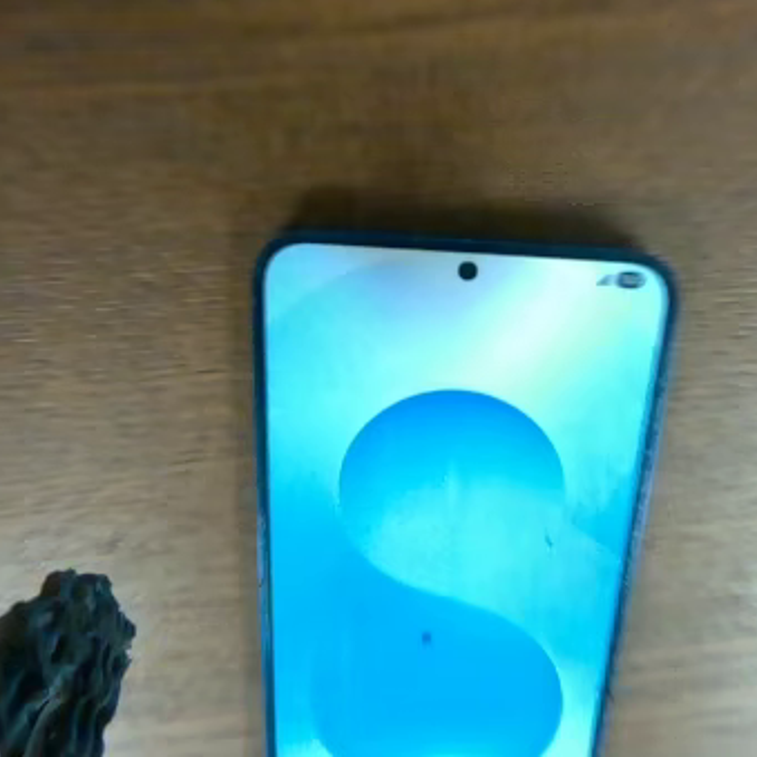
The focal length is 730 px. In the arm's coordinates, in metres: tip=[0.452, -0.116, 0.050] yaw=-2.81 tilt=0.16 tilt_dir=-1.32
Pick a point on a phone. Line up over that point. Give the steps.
Phone: at (461, 374)
Going straight down, the gripper lands at: (446, 468)
Offset right in the picture ≈ 0.002 m
Offset up in the picture ≈ 0.019 m
Picture right, in the arm's axes = (cos(yaw), sin(yaw)) = (cos(-2.81), sin(-2.81)) = (-0.946, -0.326)
Picture up, in the arm's axes = (-sin(yaw), cos(yaw)) = (0.326, -0.946)
Move = offset right × picture right + offset up × picture up = 0.002 × (-0.946, -0.326) + 0.019 × (0.326, -0.946) = (0.004, -0.019) m
Target = tip + move = (0.452, -0.116) + (0.004, -0.019) = (0.456, -0.135) m
Length of the move = √(0.004² + (-0.019)²) = 0.019 m
Lined up to begin with (within 0.02 m)? 0.019 < 0.02, so yes
